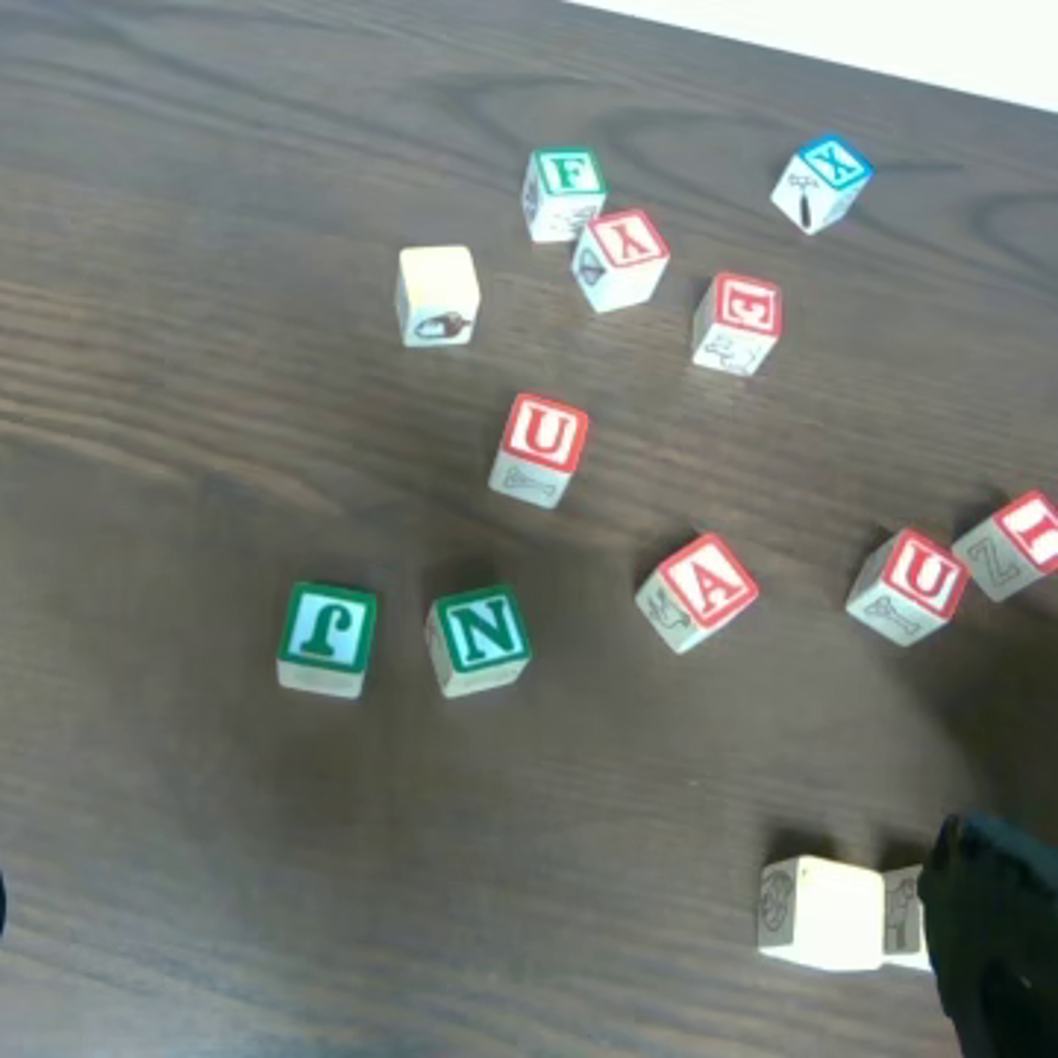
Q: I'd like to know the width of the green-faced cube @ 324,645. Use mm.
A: Best guess: 29 millimeters.
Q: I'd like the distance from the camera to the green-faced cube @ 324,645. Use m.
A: I'd estimate 0.326 meters.
